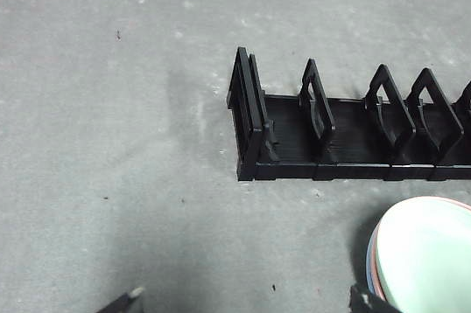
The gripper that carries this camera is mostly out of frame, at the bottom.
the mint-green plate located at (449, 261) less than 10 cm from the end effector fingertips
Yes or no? no
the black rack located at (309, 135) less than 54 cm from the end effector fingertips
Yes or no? yes
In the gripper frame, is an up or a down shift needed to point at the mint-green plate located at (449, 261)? down
